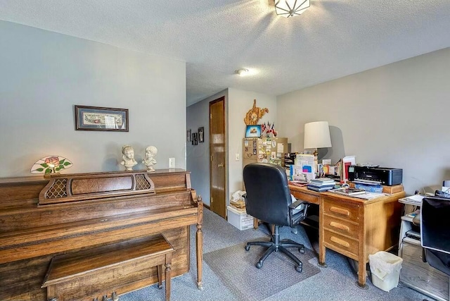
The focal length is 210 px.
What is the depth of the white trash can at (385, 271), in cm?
180.1
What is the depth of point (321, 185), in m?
2.311
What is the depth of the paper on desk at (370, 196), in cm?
201.6
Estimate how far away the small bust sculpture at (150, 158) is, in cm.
193.8
